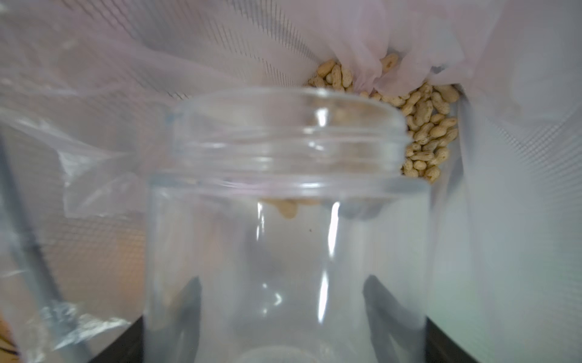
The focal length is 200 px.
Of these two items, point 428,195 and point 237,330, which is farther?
point 428,195

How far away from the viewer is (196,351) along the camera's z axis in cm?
6.3

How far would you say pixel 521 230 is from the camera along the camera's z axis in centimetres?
23.1

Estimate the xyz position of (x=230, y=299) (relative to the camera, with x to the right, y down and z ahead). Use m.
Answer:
(-0.020, 0.043, 0.076)

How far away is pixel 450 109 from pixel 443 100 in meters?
0.01

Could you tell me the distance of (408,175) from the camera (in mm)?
246

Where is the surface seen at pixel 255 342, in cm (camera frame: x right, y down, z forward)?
(-1.0, 5.3, 6.9)

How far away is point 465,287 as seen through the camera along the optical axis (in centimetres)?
27.0

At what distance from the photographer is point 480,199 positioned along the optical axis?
240mm

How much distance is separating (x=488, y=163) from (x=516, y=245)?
0.10 m

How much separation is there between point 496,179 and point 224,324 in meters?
0.31

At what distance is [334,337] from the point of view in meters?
0.06

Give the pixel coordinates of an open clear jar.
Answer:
(284, 251)

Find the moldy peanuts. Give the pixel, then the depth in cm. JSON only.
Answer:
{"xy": [425, 126], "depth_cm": 21.5}

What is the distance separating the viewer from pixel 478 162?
232 mm

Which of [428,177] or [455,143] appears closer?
[455,143]

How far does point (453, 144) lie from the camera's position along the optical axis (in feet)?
0.75

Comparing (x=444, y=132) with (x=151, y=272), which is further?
(x=444, y=132)

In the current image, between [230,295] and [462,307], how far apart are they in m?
0.35
